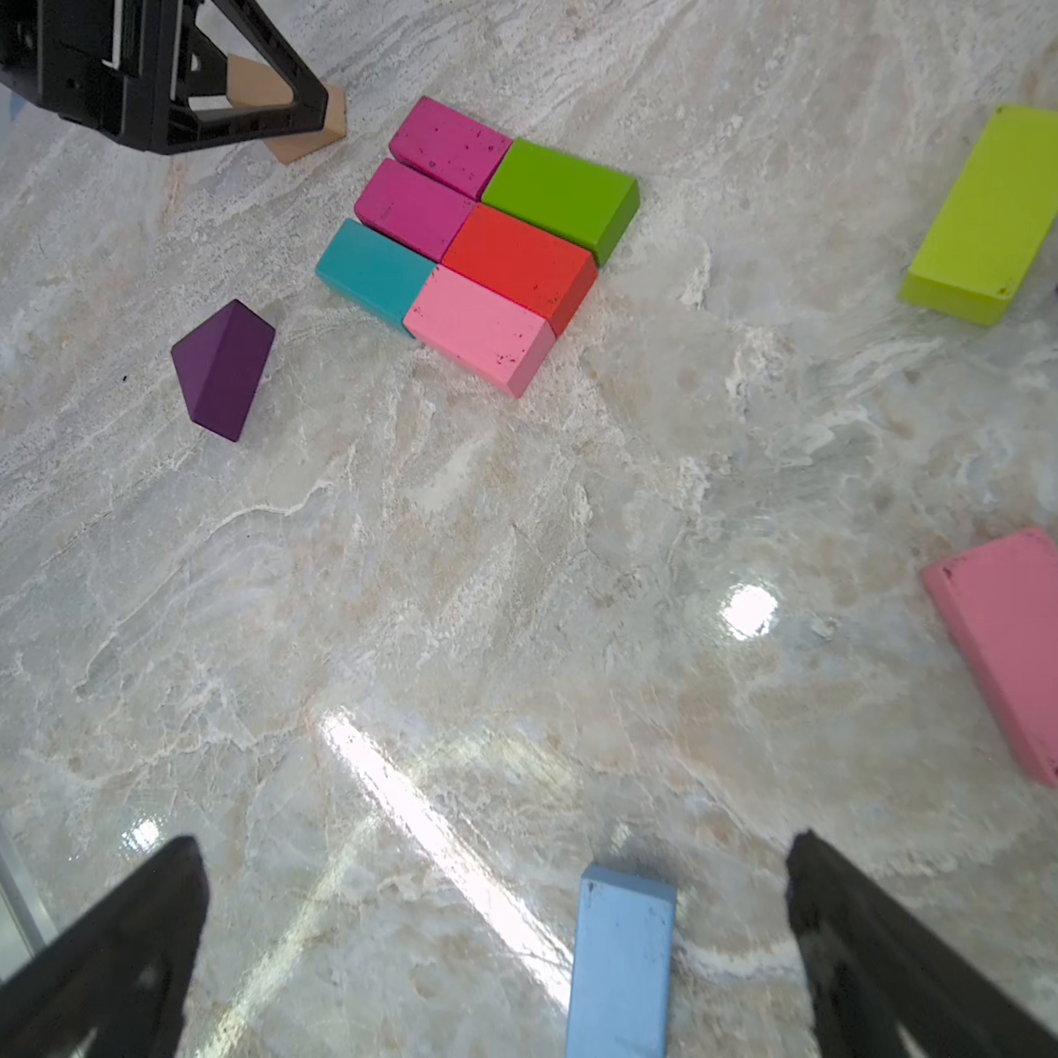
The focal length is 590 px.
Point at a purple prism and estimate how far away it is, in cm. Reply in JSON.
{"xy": [221, 350], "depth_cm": 27.5}
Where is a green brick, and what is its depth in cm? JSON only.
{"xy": [1027, 160], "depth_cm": 18.5}
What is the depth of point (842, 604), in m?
0.192
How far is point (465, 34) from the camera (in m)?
0.298
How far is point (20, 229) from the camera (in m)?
0.401
